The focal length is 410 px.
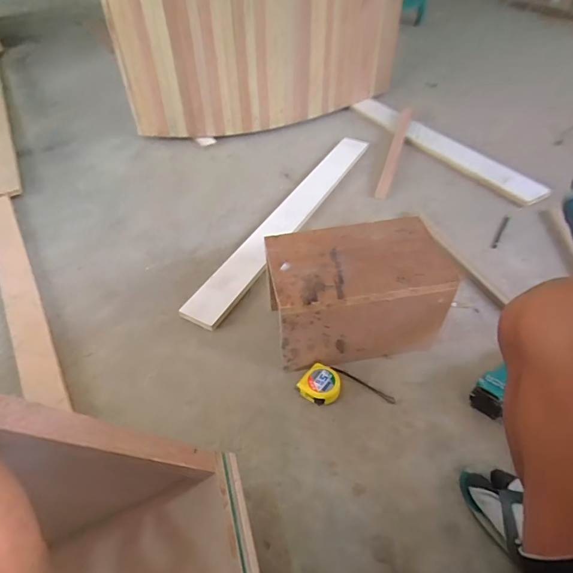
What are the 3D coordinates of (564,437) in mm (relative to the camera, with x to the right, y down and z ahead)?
(230, 125, 342)

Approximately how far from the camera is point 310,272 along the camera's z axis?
690 mm

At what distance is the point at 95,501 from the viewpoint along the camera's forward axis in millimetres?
496

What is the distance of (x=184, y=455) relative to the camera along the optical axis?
463 millimetres

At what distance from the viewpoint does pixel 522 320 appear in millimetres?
357

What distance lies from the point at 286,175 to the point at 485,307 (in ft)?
2.431

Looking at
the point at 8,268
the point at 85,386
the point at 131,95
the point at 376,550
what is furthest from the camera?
the point at 131,95

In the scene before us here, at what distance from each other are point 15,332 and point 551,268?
46.80 inches

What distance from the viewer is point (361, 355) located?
791 millimetres

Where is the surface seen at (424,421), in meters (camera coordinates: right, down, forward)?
(0.234, 0.230, 0.700)

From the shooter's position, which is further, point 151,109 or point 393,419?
point 151,109

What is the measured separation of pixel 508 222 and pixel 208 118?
1.067m

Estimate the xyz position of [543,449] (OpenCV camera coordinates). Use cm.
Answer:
(22.0, 13.9, 35.2)

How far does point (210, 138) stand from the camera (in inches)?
58.79

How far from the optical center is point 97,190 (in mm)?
1311

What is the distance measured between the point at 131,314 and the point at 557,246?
0.999 m

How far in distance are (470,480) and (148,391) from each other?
56.6 cm

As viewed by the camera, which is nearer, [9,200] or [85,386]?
[85,386]

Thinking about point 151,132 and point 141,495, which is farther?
point 151,132

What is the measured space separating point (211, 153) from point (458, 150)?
2.652 ft

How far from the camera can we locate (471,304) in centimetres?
87.1

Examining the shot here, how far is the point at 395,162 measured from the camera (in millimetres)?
1246

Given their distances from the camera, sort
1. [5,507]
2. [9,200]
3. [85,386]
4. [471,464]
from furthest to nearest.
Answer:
[9,200] → [85,386] → [471,464] → [5,507]
